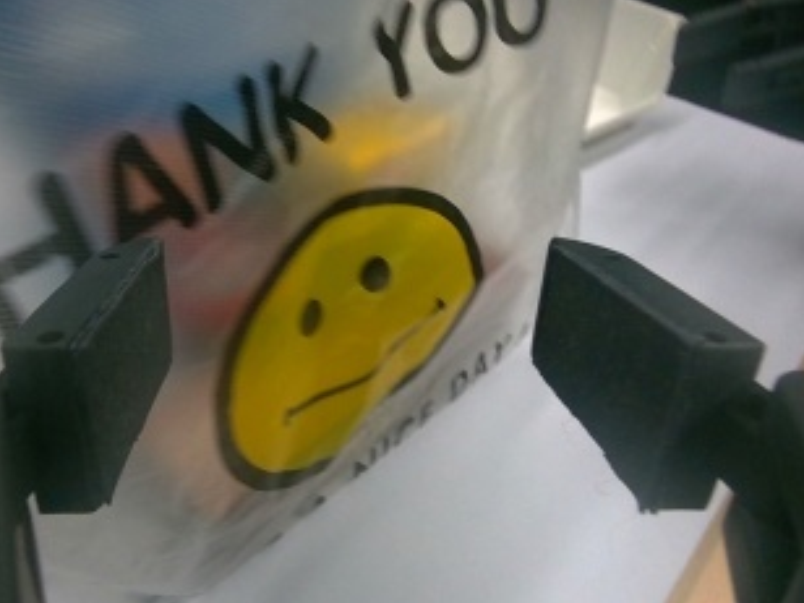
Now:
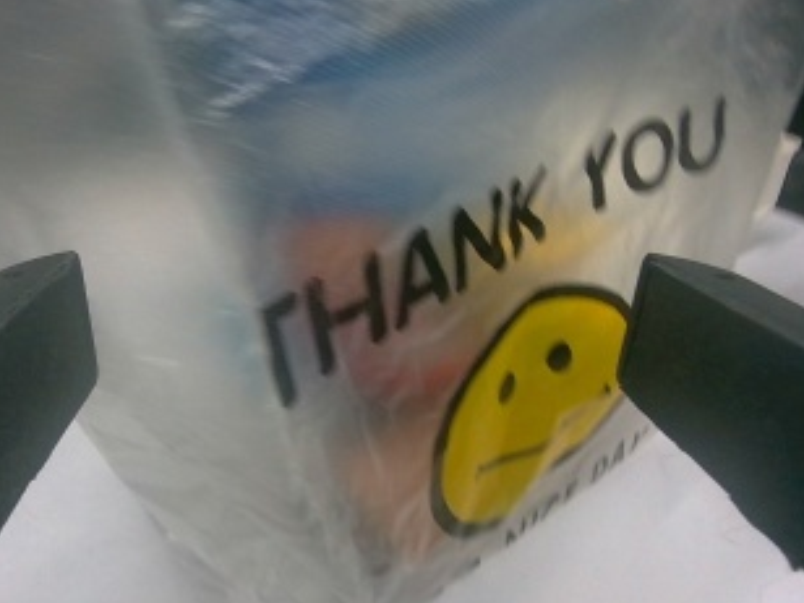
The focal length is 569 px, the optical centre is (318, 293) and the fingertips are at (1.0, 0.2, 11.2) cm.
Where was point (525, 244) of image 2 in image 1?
[304, 144]
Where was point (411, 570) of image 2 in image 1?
[212, 536]
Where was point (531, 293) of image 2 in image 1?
[324, 203]
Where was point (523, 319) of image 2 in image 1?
[318, 236]
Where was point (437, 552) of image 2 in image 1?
[246, 509]
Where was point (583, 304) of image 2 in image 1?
[397, 210]
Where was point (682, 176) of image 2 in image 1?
[503, 49]
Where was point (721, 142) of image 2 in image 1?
[545, 6]
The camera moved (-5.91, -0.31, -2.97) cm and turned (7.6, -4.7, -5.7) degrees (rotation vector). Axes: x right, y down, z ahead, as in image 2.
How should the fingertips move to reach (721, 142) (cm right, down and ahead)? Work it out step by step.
In image 1: (545, 6)
Lens distortion: small
With the camera's turn undone = (545, 6) rotated by (-7.6, 4.7, 5.7) degrees = (611, 112)
Disparity in x = 611 - 721 = -110 px
Pixels from centre = 611 - 318 = 293 px
Depth = (focal length × move right - pixels from centre × move ahead) / disparity = (569 × (-5.91) - 293 × (-2.97)) / (-110) = (-3362.79 - (-870.21)) / (-110) = -2492.58 / (-110) = 22.7 cm
Right of the camera ≈ 16.3 cm
Down from the camera ≈ -6.1 cm
Offset = (right, down, depth) - fingertips = (16.3, -6.1, 22.7) - (1.0, 0.2, 11.2) = (15.3, -6.3, 11.5) cm
If I closed now, would that point be between the fingertips? no
